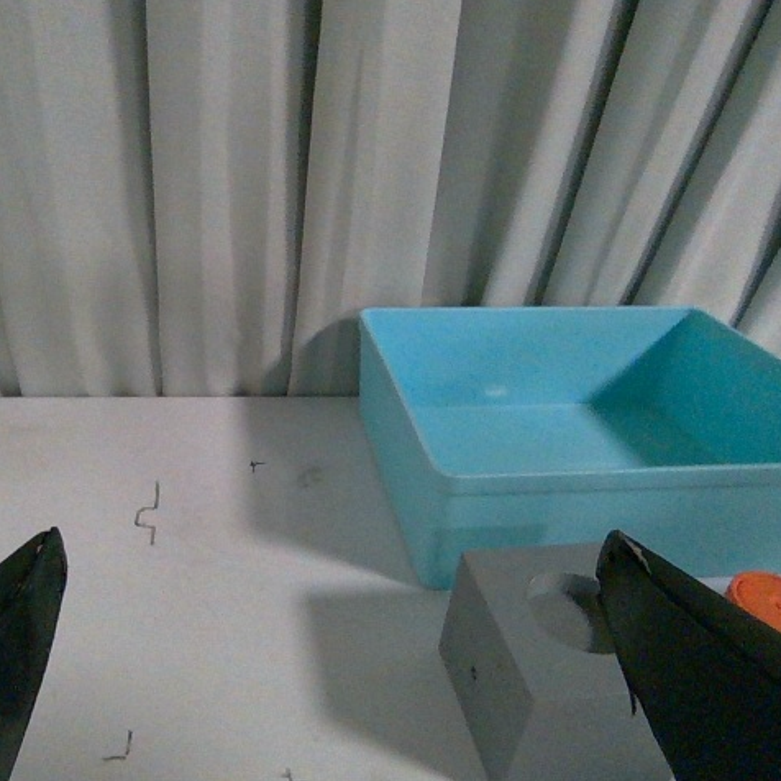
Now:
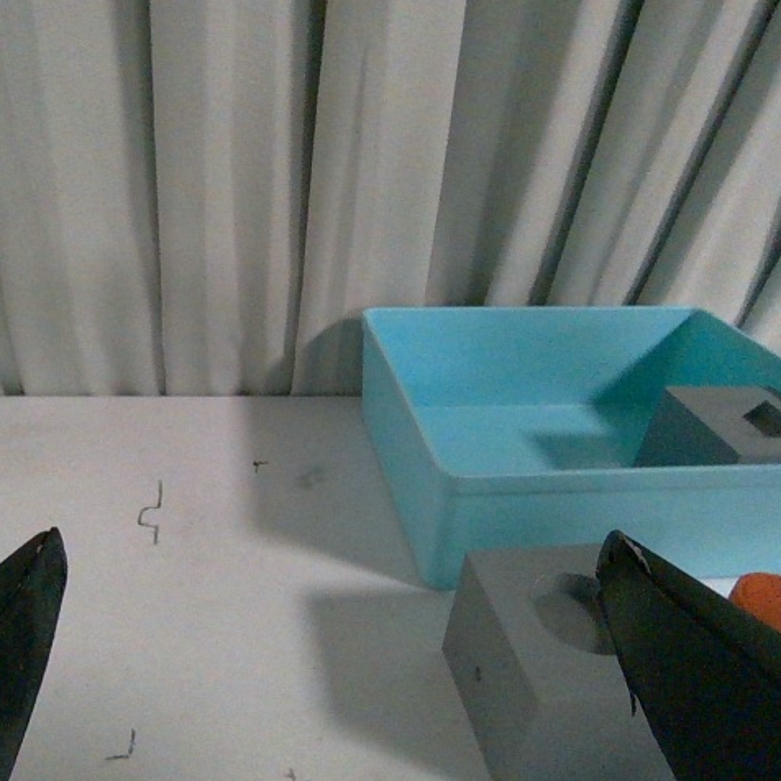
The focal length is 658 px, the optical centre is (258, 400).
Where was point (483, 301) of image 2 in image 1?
[480, 300]
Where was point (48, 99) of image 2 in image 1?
[44, 100]
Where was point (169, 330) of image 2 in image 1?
[166, 331]
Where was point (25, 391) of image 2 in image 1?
[22, 392]
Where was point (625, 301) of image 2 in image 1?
[622, 299]
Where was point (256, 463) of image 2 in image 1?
[253, 463]
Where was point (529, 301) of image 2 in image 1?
[525, 300]
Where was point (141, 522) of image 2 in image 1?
[138, 523]
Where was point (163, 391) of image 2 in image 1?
[160, 391]
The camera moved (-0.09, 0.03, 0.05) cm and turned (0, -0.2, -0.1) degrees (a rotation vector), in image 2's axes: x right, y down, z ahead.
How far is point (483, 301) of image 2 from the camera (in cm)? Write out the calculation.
Match in image 1: (480, 300)
Lens distortion: small
Without the rotation = (480, 300) rotated by (0, 0.2, 0.1) degrees = (483, 300)
Parallax in y = 300 - 301 = -1 px, too small to triangulate
Depth by eye ≈ 59.8 cm
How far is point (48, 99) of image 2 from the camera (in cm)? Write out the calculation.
Match in image 1: (44, 100)
Lens distortion: small
Without the rotation = (44, 100) rotated by (0, 0.2, 0.1) degrees = (47, 100)
Parallax in x = 47 - 48 = -1 px, too small to triangulate
Depth by eye ≈ 47.1 cm
